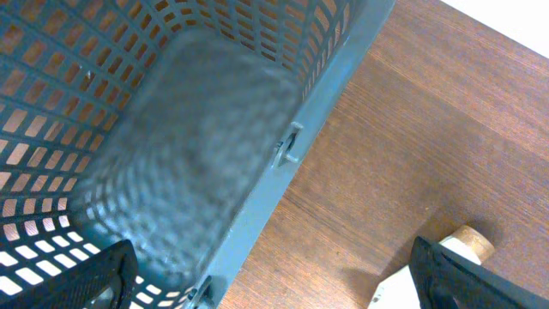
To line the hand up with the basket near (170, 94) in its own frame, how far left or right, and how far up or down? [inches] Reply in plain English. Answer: It's 6.4 inches to the left and 1.3 inches down.
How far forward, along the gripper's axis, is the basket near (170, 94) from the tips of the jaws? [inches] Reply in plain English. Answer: Around 13.8 inches to go.
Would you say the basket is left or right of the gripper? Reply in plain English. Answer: Left, I think.
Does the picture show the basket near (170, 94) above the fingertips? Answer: Yes.
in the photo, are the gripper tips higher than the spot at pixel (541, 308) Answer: Yes.
